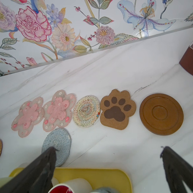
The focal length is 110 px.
Query: left or right to line up w/ the dark wooden round at pixel (161, 114)?
Result: Right.
Query: Would the gripper still be short of the dark wooden round at pixel (161, 114) after advancing 3 inches in the direction it points? (Y/N)
Result: Y.
